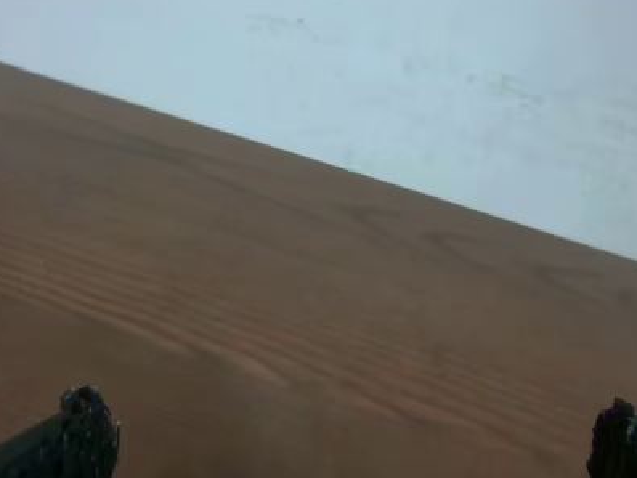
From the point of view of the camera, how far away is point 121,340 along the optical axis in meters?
0.322

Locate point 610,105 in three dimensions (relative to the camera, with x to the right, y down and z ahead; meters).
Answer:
(0.306, -0.140, 0.529)

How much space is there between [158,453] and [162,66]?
1.531 ft

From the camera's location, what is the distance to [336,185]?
57.7 cm

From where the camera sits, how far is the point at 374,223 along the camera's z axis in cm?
52.6

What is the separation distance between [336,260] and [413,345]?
109mm

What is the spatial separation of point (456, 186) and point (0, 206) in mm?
447

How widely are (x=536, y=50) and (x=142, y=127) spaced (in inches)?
16.73

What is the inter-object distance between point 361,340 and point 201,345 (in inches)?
4.40

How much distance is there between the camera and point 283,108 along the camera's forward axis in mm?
601

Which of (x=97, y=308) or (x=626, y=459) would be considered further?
(x=97, y=308)

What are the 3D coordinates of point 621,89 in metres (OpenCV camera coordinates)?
(0.313, -0.155, 0.519)

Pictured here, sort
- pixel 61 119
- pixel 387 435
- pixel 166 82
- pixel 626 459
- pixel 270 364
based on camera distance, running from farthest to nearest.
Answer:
pixel 166 82 → pixel 61 119 → pixel 270 364 → pixel 387 435 → pixel 626 459

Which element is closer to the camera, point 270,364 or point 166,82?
point 270,364

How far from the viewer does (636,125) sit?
0.532m

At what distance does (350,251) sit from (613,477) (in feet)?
1.257

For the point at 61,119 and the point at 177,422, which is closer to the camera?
the point at 177,422

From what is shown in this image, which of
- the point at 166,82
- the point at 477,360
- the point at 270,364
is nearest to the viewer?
the point at 270,364

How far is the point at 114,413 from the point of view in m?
0.278

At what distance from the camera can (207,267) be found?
0.404 meters

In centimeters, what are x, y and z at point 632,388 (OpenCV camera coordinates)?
(25.0, 11.9, 39.3)

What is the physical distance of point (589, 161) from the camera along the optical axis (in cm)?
55.8

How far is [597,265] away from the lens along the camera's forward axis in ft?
1.848
